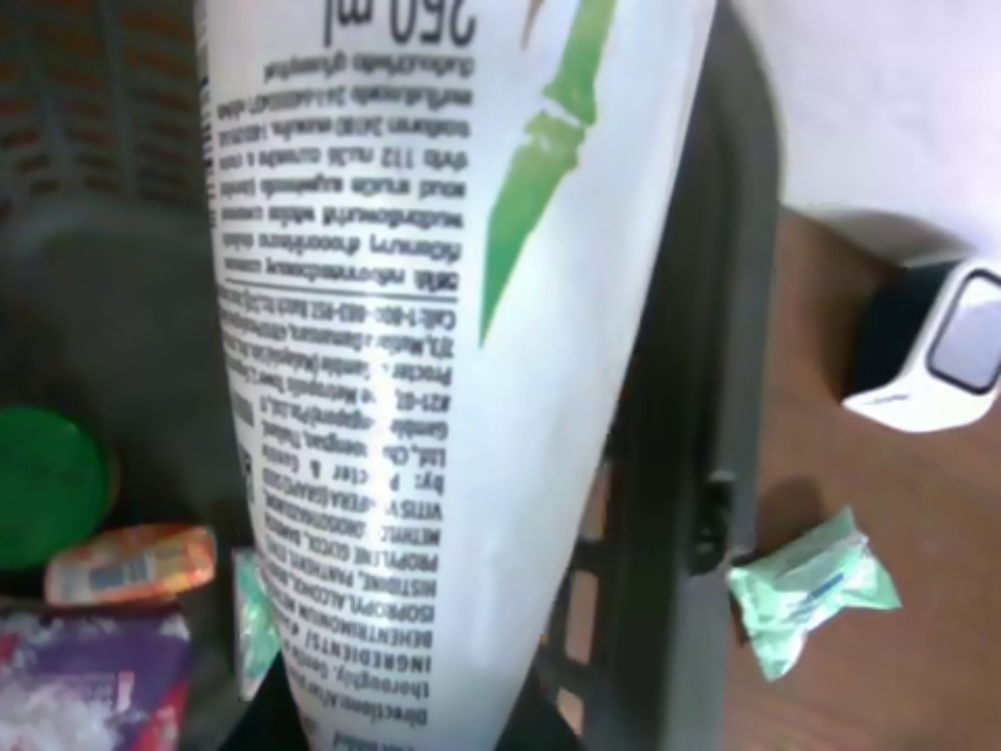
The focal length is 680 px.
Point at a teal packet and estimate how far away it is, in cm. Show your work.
Pixel: (820, 576)
Endpoints: (746, 628), (875, 559)
Size in pixels = sqrt((875 - 746)^2 + (628 - 559)^2) = 146 px
Physical size ≈ 10.3 cm
Depth = focal length * physical size / size in pixels = 680 * 10.3 / 146 = 48.0 cm
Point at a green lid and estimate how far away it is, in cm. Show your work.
Pixel: (19, 482)
Endpoints: (16, 409), (16, 568)
Size in pixels = 568 - 409 = 159 px
Physical size ≈ 7.7 cm
Depth = focal length * physical size / size in pixels = 680 * 7.7 / 159 = 32.9 cm
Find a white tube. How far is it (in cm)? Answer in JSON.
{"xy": [445, 134], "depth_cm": 5.7}
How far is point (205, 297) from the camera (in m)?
0.39
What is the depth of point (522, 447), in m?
0.06
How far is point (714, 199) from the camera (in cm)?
14.1
